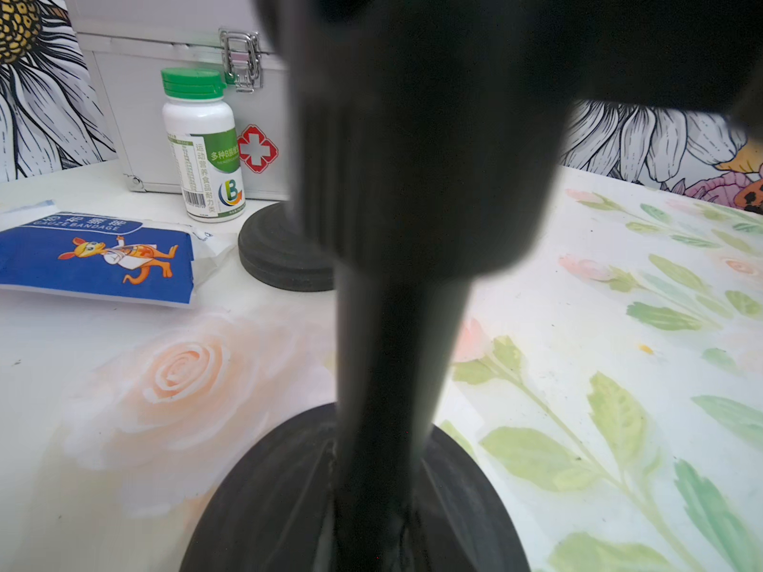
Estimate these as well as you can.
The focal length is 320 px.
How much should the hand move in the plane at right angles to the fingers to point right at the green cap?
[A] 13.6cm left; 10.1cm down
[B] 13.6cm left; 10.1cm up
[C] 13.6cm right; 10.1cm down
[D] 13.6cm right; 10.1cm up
B
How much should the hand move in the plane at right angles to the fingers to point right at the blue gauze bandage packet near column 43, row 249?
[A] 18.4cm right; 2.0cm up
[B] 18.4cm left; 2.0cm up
B
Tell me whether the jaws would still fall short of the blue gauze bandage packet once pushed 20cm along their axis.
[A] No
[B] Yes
A
